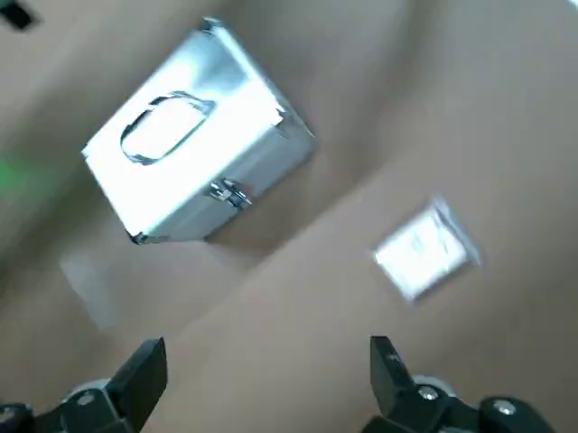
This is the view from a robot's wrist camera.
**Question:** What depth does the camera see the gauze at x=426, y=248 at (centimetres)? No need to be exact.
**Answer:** 46

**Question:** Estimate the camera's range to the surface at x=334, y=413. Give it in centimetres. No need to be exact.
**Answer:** 50

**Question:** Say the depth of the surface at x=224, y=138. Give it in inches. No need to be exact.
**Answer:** 15

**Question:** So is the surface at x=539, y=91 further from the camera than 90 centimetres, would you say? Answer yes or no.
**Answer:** no

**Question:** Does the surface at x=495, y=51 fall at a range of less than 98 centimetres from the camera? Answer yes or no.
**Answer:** yes

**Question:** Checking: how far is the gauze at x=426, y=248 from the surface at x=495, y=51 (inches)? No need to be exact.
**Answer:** 11

